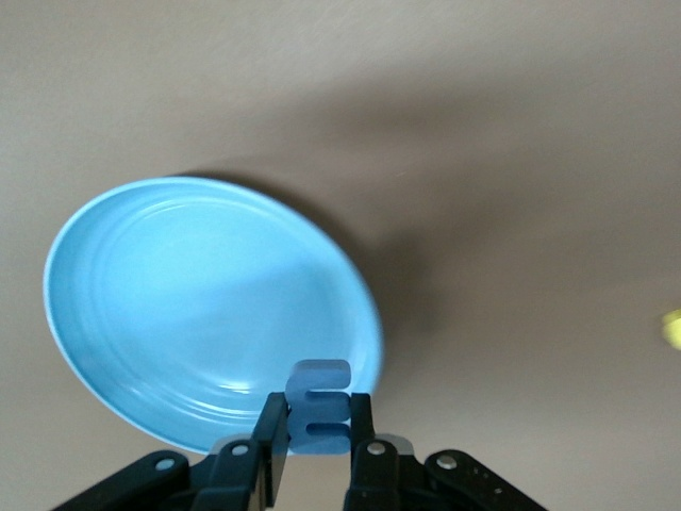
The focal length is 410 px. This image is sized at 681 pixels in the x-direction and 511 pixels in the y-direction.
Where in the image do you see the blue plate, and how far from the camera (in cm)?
(161,297), 25.1 cm

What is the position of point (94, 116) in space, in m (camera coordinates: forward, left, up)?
(0.213, 0.130, 0.075)

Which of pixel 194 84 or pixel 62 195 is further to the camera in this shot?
pixel 62 195

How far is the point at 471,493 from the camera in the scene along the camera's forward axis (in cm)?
9.6

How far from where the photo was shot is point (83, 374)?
0.850 ft

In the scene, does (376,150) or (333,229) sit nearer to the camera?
(376,150)

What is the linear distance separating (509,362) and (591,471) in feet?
0.39

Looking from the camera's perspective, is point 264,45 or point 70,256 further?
point 70,256

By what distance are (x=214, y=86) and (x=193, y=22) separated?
28 mm

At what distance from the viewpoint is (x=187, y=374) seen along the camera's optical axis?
0.904 feet

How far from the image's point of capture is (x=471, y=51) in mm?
186

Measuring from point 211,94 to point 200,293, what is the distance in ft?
0.37

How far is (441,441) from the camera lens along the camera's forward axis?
0.29 metres

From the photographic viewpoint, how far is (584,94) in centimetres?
18.9

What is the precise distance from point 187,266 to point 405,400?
166 mm

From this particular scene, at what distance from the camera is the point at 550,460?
291 mm

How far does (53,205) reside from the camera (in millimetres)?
237

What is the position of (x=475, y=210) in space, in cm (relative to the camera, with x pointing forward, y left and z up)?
(21.8, -6.9, 2.6)
